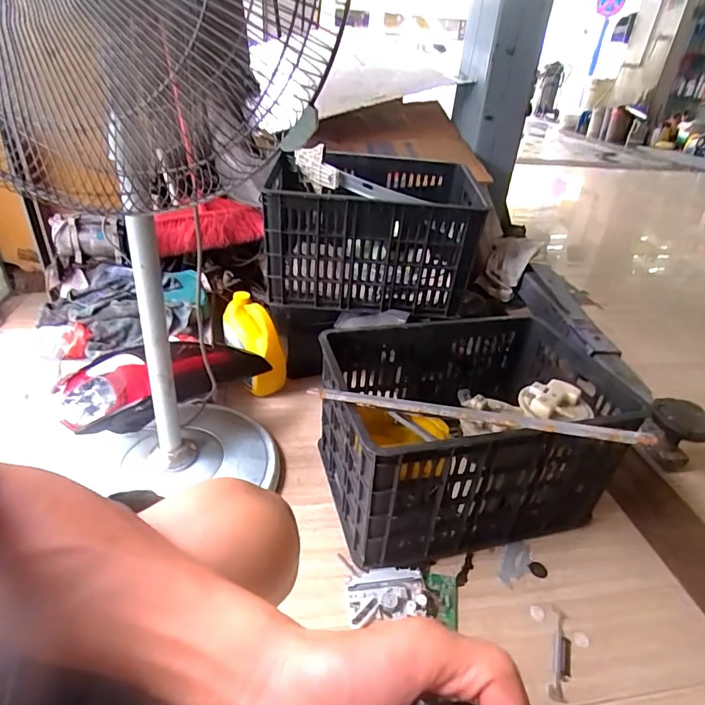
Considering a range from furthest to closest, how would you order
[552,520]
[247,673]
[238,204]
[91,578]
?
[238,204], [552,520], [91,578], [247,673]

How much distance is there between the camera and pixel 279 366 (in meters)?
1.13

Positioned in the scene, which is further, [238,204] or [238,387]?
[238,204]

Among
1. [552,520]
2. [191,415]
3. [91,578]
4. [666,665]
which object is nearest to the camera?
[91,578]

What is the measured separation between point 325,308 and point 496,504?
1.858 ft

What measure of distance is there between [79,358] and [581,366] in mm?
998

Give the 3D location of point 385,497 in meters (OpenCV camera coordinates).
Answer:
(0.049, 0.213, 0.684)

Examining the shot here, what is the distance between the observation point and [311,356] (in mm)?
1284

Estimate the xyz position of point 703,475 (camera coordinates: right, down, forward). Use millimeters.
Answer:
(771, 271, 1019)

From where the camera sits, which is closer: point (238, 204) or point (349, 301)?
point (349, 301)

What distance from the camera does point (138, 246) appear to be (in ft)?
2.05

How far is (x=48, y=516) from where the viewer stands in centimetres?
26.9

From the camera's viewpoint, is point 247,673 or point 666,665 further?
point 666,665

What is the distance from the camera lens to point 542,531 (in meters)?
0.85

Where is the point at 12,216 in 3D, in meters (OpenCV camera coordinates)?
(-0.957, -0.384, 1.308)

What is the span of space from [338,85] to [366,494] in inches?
60.53

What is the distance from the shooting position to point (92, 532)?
0.861 feet

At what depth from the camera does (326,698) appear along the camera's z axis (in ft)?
0.60

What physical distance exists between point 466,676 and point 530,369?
900 millimetres

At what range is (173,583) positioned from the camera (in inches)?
9.37

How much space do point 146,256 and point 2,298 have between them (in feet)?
3.57

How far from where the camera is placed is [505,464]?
27.91 inches

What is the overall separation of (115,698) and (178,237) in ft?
3.71
